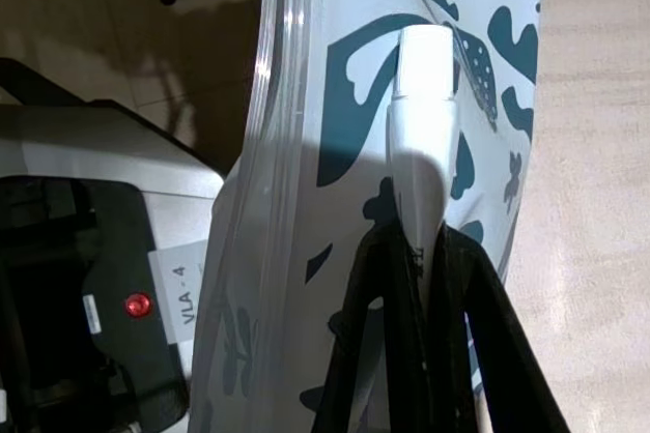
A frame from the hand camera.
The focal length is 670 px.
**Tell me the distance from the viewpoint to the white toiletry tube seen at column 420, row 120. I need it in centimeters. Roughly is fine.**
The z-distance from the camera to the white toiletry tube seen at column 420, row 120 is 11cm.

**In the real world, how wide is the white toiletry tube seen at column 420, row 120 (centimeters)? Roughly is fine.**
The white toiletry tube seen at column 420, row 120 is roughly 1cm across.

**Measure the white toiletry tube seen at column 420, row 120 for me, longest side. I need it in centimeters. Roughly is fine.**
A ruler laid along the white toiletry tube seen at column 420, row 120 would read about 4cm.

